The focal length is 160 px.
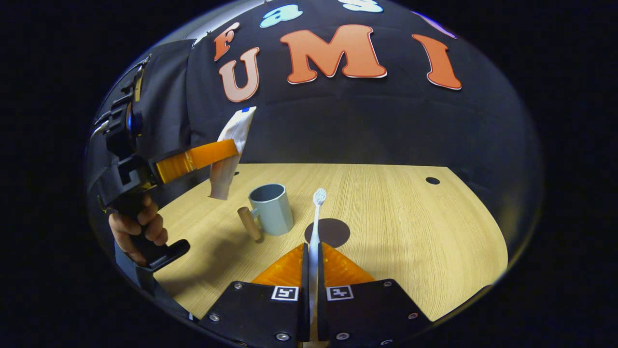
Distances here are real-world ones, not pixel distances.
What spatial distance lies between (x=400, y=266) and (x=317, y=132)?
55.6cm

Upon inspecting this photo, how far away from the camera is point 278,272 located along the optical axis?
88 millimetres

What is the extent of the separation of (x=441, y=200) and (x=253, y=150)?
32.63 inches

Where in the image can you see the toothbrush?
[316, 222]

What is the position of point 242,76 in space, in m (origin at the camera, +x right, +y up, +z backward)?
(-0.338, 0.570, -0.539)

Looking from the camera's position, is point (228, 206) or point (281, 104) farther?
point (281, 104)

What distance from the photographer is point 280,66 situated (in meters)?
0.46

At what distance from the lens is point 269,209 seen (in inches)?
10.12

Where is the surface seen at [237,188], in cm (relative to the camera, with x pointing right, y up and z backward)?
(-26.6, -3.8, -51.7)

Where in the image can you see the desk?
(410, 232)

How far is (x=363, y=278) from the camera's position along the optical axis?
0.08 meters

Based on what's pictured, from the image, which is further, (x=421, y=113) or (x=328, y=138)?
(x=328, y=138)

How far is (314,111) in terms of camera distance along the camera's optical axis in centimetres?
53.9

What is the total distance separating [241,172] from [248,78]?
0.52 meters

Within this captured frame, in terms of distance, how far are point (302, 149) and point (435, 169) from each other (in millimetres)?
552

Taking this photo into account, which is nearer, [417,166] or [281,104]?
[417,166]

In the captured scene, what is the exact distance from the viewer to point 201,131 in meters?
0.81

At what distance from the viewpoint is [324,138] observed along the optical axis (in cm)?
58.8

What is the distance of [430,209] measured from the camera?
10.97 inches
